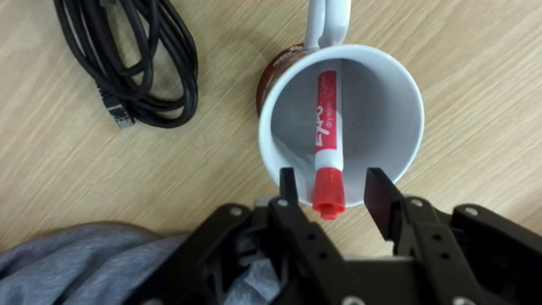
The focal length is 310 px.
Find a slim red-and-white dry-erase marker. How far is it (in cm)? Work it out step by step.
Position in the image: (328, 123)
Edge pixels: (315, 146), (342, 145)
Size in the image = √((342 - 315)² + (146 - 145)²) = 27 px
Physical size ≈ 1.5 cm
Distance from the camera = focal length × physical size / size in the image = 310 × 1.5 / 27 = 17.2 cm
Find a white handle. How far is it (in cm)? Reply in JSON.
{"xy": [334, 25], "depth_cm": 15.5}
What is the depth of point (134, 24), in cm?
16.9
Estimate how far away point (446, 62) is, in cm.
24.9
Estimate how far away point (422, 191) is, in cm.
29.3
